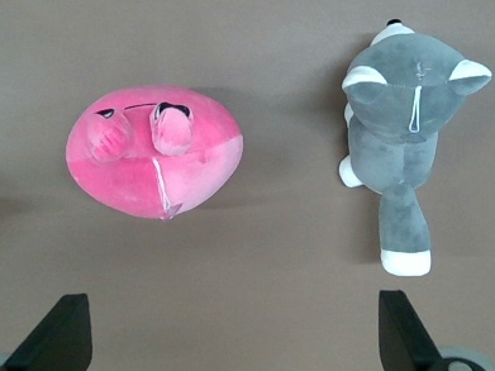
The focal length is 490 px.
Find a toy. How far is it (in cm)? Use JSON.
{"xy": [153, 148], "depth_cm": 46.1}
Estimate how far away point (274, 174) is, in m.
0.624
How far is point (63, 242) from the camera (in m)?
0.631
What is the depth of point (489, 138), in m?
0.618
